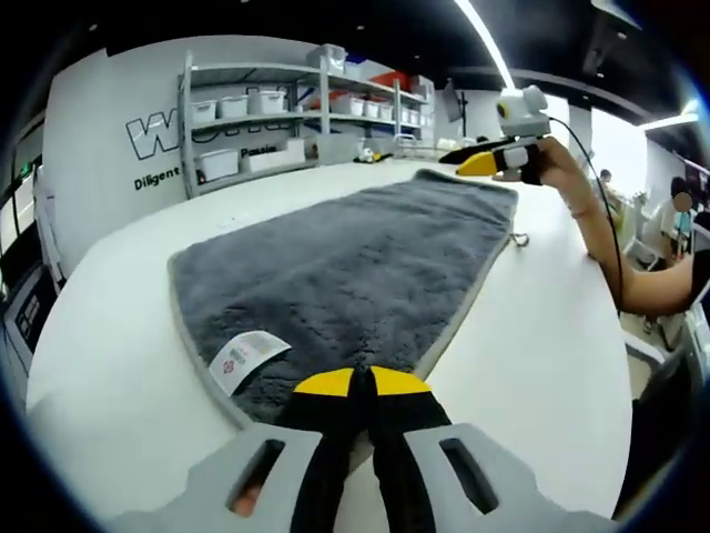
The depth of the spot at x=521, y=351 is 119mm.
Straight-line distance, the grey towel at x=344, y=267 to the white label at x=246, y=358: 122mm.
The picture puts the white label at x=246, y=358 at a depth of 121mm.
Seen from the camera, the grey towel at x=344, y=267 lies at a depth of 217mm.
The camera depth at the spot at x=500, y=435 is 75mm.
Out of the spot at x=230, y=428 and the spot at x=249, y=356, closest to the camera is the spot at x=230, y=428.
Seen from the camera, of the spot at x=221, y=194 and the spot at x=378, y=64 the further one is the spot at x=378, y=64.
